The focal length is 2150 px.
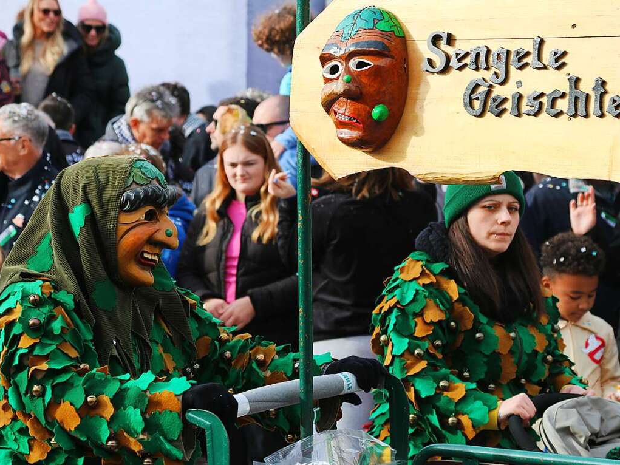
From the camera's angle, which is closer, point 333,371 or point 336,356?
point 333,371

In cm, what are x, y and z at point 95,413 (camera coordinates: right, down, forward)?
(-54, 46, 540)

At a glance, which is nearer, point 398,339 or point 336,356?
point 398,339

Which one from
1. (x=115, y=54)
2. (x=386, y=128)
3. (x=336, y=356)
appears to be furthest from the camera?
(x=115, y=54)

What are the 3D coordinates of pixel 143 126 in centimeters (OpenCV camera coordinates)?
(-96, -61, 1237)

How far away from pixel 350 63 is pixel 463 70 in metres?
0.34

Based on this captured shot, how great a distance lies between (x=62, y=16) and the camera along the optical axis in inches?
539

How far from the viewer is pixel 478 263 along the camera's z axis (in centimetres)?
787

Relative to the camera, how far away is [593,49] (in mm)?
4813

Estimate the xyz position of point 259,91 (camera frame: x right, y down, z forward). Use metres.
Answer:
(-0.31, -0.87, 13.20)

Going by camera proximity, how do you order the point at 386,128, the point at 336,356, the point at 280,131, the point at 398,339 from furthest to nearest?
the point at 280,131
the point at 336,356
the point at 398,339
the point at 386,128

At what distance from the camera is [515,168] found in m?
5.02

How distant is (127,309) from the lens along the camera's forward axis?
244 inches

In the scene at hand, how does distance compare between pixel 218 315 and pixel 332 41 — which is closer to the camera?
pixel 332 41

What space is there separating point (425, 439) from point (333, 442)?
2053mm

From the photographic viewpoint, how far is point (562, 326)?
10070mm

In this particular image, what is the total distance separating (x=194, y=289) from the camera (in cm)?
1041

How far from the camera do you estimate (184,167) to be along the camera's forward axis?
511 inches

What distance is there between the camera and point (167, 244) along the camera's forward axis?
6246 mm

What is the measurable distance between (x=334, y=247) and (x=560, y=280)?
3.65ft

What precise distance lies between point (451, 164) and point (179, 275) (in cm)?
545

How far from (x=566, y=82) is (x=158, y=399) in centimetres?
127

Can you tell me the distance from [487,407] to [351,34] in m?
2.23
